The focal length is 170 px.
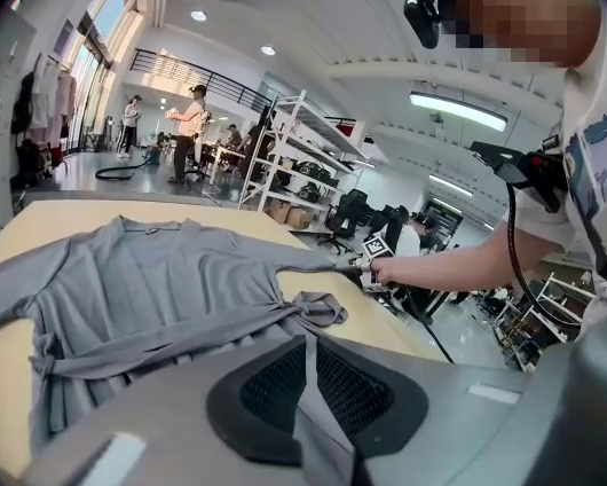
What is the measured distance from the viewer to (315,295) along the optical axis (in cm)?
39.5

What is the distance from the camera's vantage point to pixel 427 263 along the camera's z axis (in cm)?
38.4

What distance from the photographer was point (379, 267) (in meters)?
0.480

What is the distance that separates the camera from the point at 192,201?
2205 millimetres

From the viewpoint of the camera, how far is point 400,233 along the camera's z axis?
158.4cm

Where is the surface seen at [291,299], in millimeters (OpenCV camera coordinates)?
(-27, 124, 365)

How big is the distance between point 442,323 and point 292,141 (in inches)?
136.71

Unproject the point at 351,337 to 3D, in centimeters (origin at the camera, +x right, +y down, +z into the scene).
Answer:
(9.9, 19.8, 32.4)

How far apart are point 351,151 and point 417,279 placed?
10.905 feet

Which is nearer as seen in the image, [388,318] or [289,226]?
[388,318]

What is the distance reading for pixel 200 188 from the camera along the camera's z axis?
2677 mm

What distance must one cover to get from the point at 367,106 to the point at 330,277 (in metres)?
3.713

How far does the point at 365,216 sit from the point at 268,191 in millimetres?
1781

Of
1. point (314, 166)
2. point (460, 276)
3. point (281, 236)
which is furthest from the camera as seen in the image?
point (314, 166)

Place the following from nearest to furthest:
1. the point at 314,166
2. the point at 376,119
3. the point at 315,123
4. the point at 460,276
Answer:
the point at 460,276
the point at 315,123
the point at 314,166
the point at 376,119

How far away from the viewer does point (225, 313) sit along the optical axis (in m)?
0.245

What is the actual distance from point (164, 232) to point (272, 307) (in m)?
0.360

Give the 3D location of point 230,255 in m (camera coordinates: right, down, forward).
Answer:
(-0.181, 0.029, 0.411)

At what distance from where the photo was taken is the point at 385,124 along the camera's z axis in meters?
3.203

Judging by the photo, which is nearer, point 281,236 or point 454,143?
point 281,236

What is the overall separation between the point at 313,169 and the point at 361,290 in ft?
8.415

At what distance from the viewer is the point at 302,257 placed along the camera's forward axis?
56.5cm
